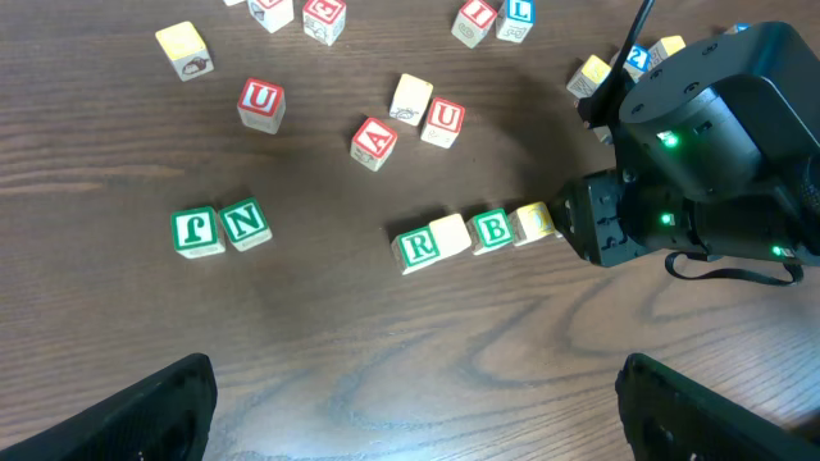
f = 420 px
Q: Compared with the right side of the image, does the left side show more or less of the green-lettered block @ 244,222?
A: more
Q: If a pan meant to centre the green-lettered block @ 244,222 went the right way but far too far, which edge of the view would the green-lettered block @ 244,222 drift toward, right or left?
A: right
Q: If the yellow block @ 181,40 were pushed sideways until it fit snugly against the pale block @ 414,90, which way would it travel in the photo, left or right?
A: right
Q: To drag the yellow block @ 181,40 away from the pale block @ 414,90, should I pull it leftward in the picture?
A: yes
